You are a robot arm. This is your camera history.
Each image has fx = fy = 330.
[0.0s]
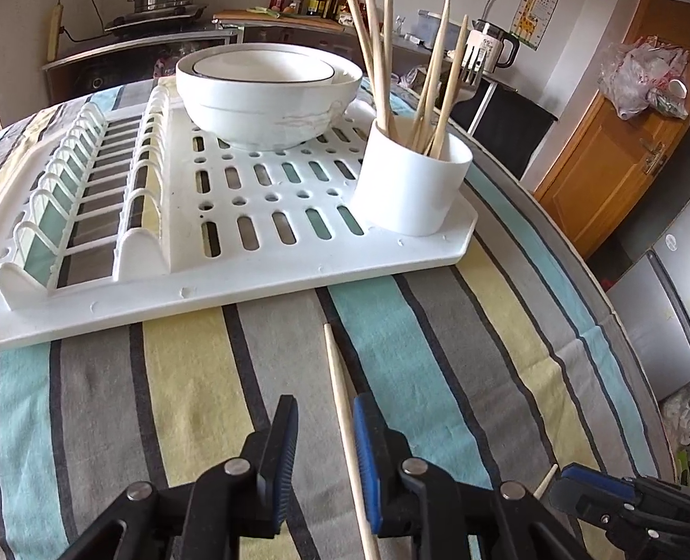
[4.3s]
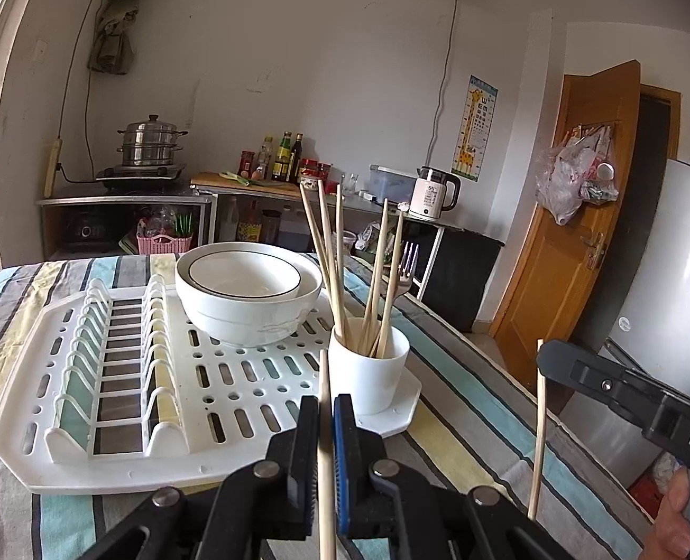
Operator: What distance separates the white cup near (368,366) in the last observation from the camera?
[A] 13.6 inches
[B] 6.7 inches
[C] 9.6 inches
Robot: C
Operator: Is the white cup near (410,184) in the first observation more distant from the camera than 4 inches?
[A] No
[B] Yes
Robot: B
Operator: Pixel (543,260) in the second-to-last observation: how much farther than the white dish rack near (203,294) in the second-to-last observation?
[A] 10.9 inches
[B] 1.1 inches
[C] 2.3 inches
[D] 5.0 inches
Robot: D
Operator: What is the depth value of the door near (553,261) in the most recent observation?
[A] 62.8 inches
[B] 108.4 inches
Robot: A
